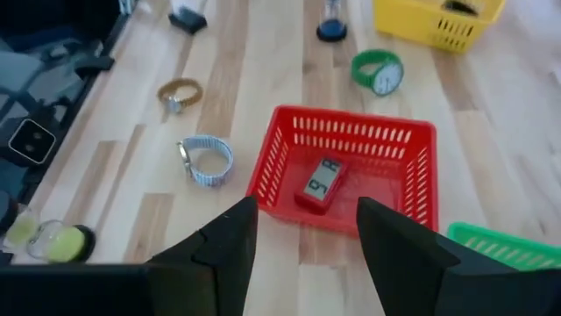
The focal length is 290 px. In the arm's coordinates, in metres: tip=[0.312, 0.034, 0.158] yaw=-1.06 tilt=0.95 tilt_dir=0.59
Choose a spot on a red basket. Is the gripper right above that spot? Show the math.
Red basket: at (280, 162)
Where the gripper would land: (314, 289)
Offset right in the image ~ -0.028 m
Offset up in the image ~ 0.121 m
Image right, in the arm's axes = (cos(yaw), sin(yaw)) = (cos(-1.06), sin(-1.06)) = (0.489, -0.872)
Image up, in the arm's axes = (-sin(yaw), cos(yaw)) = (0.872, 0.489)
Move = offset right * image right + offset up * image up = -0.028 * (0.489, -0.872) + 0.121 * (0.872, 0.489) = (0.092, 0.084) m
New position = tip + move = (0.312, 0.034) + (0.092, 0.084) = (0.404, 0.118) m
Distance to move = sqrt(0.092**2 + 0.084**2) = 0.125 m
Lined up (within 0.02 m)? 0.125 >= 0.02, so no
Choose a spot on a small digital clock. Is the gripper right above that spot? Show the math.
Small digital clock: at (321, 183)
Where the gripper would land: (314, 289)
Offset right in the image ~ 0.013 m
Offset up in the image ~ 0.096 m
Image right, in the arm's axes = (cos(yaw), sin(yaw)) = (cos(-1.06), sin(-1.06)) = (0.489, -0.872)
Image up, in the arm's axes = (-sin(yaw), cos(yaw)) = (0.872, 0.489)
Move = offset right * image right + offset up * image up = 0.013 * (0.489, -0.872) + 0.096 * (0.872, 0.489) = (0.090, 0.036) m
New position = tip + move = (0.312, 0.034) + (0.090, 0.036) = (0.402, 0.070) m
Distance to move = sqrt(0.090**2 + 0.036**2) = 0.097 m
Lined up (within 0.02 m)? 0.097 >= 0.02, so no
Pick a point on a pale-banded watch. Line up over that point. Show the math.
Pale-banded watch: at (206, 159)
Where the gripper would land: (314, 289)
Offset right in the image ~ -0.118 m
Offset up in the image ~ 0.142 m
Image right, in the arm's axes = (cos(yaw), sin(yaw)) = (cos(-1.06), sin(-1.06)) = (0.489, -0.872)
Image up, in the arm's axes = (-sin(yaw), cos(yaw)) = (0.872, 0.489)
Move = offset right * image right + offset up * image up = -0.118 * (0.489, -0.872) + 0.142 * (0.872, 0.489) = (0.066, 0.172) m
New position = tip + move = (0.312, 0.034) + (0.066, 0.172) = (0.378, 0.206) m
Distance to move = sqrt(0.066**2 + 0.172**2) = 0.184 m
Already lined up (within 0.02 m)? 0.184 >= 0.02, so no
